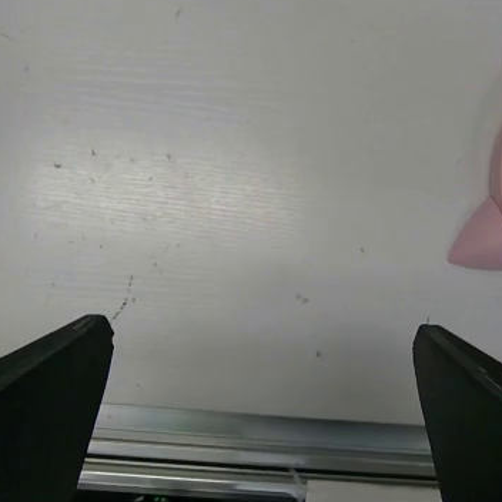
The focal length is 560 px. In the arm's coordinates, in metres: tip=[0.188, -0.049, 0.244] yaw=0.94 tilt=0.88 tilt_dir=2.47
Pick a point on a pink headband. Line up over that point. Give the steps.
Pink headband: pixel (497, 241)
Going straight down, the gripper lands at: (257, 290)
Error right in the image ≈ 0.166 m
Error up in the image ≈ 0.035 m
Image right, in the arm's axes = (cos(yaw), sin(yaw)) = (cos(0.94), sin(0.94)) = (0.590, 0.808)
Image up, in the arm's axes = (-sin(yaw), cos(yaw)) = (-0.808, 0.590)
Move = error right · image right + error up · image up = 0.166 · (0.590, 0.808) + 0.035 · (-0.808, 0.590) = (0.070, 0.155) m
Goal = tip + move = (0.188, -0.049) + (0.070, 0.155) = (0.258, 0.106) m
Length of the move = √(0.070² + 0.155²) = 0.170 m
Lined up before moving (within 0.02 m)? 0.170 ≥ 0.02, so no
